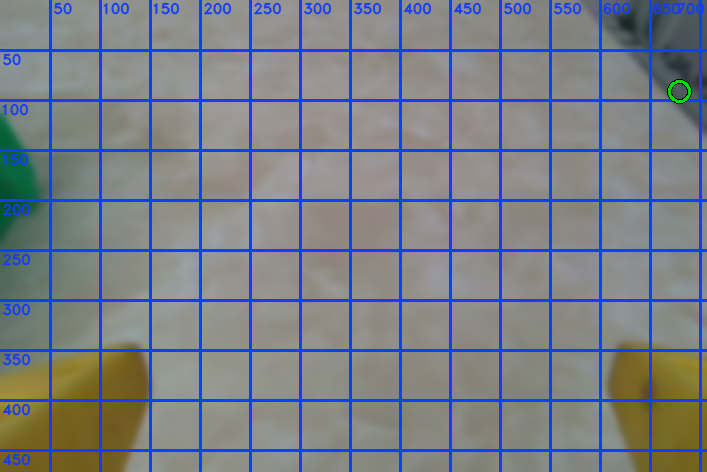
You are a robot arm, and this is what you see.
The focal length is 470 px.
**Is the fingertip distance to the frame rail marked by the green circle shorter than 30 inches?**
Yes

